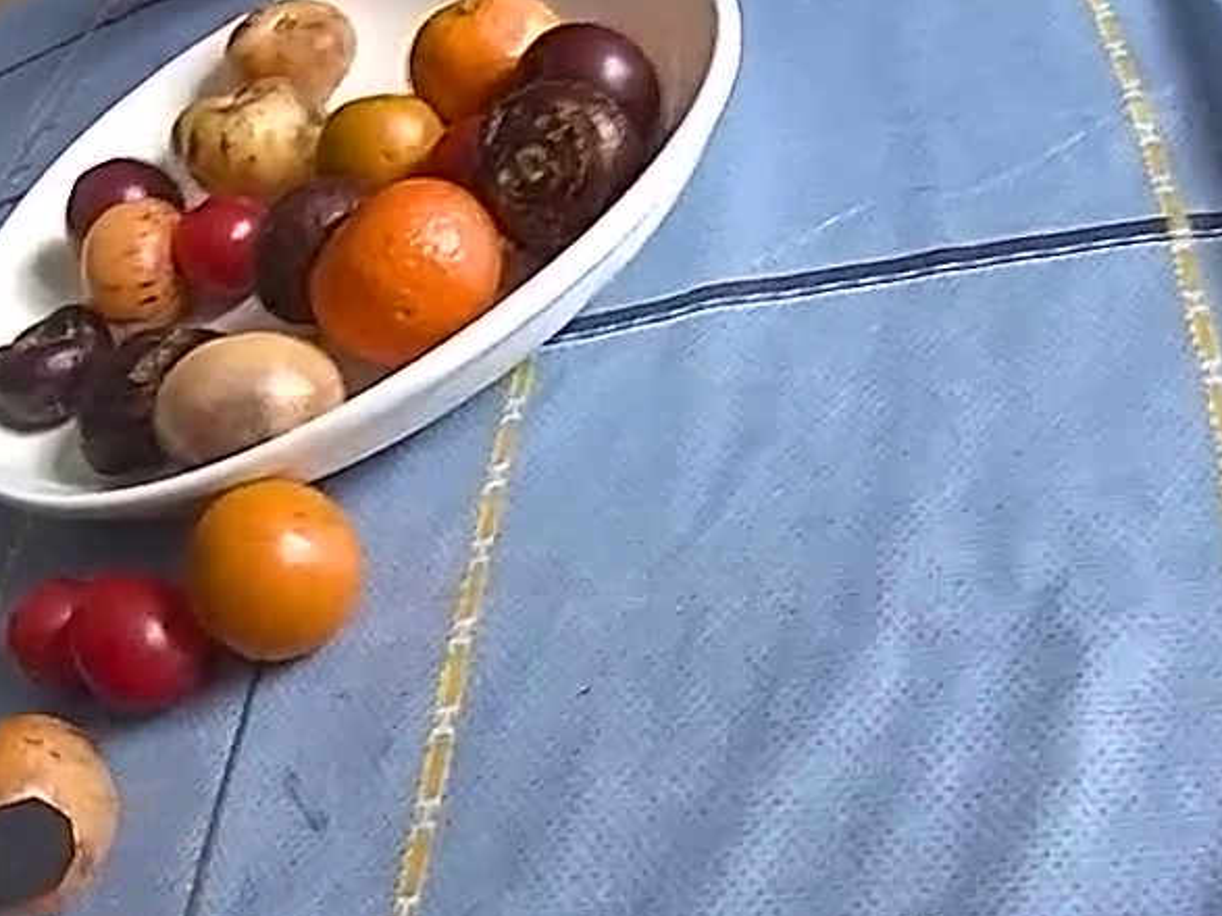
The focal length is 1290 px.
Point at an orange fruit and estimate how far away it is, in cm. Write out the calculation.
Pixel: (409, 269)
Endpoints: (323, 334), (484, 208)
Apparent size = √((484 - 323)² + (334 - 208)²) = 204 px
Actual size ≈ 4.7 cm
Depth = focal length · actual size / apparent size = 1290 · 4.7 / 204 = 29.7 cm
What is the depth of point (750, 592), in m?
0.25
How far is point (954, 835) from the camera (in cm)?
20.5
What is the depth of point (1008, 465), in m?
0.24
